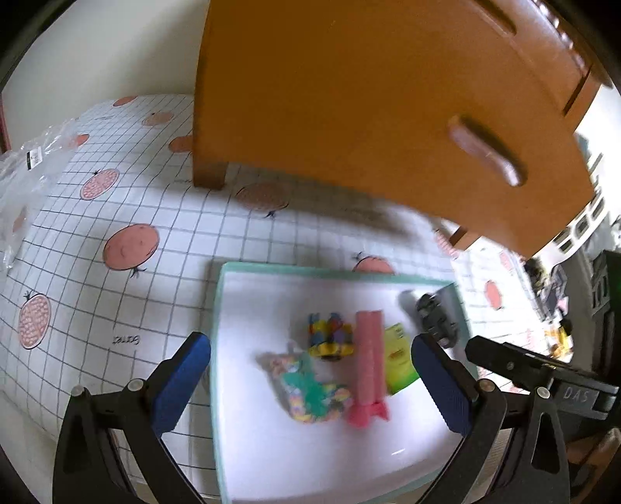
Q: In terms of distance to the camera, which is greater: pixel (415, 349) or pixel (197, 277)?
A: Pixel (197, 277).
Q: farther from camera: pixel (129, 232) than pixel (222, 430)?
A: Yes.
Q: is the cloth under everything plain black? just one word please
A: no
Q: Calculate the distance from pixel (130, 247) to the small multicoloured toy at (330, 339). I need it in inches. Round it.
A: 9 inches.
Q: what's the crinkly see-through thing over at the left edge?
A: it looks like a clear plastic bag or wrapper with a small barcode label on it.
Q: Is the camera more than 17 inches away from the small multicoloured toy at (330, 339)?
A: No.
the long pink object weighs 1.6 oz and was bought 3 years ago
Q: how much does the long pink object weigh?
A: the long pink object weighs 1.6 oz.
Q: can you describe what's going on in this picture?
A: a gripper with dark blue pads is reaching over a white tray with a pale green rim that holds a handful of small colourful items. the tray sits on a white grid-patterned cloth printed with reddish fruit, and a brown wooden piece with a cut-out handle hangs over the back. there's some clear plastic wrapping off to the left.
